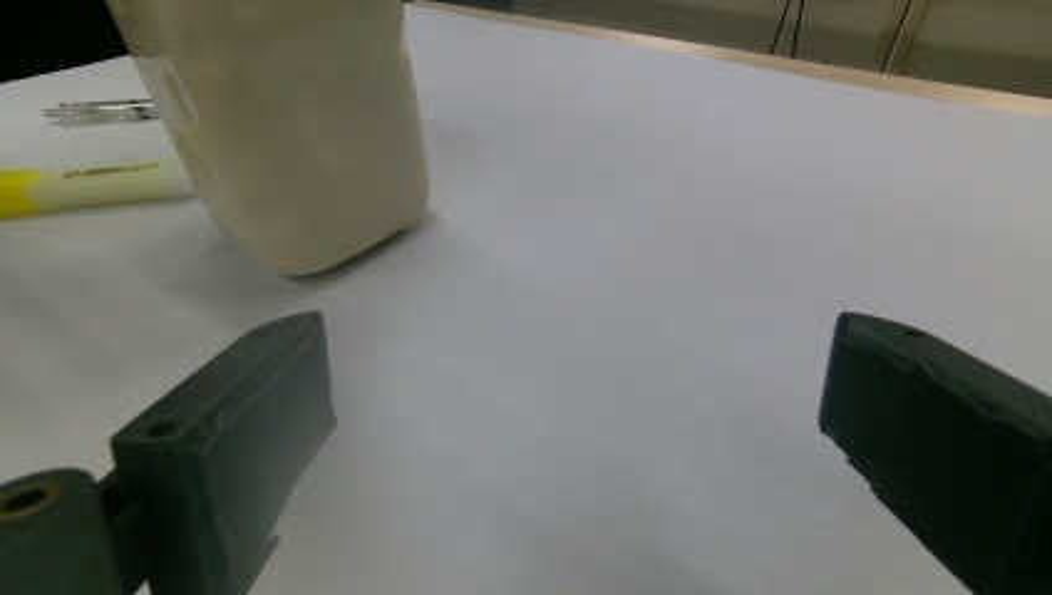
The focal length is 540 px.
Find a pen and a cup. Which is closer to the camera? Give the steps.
Pen: pixel (100, 112), depth ≈ 35.2 cm
Cup: pixel (298, 122), depth ≈ 17.9 cm
Compare the depths: 17.9 < 35.2
Closer: cup
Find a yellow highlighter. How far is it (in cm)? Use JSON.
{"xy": [85, 187], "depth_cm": 26.5}
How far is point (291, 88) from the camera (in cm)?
17.2
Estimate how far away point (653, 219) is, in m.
0.243
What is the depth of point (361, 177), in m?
0.205
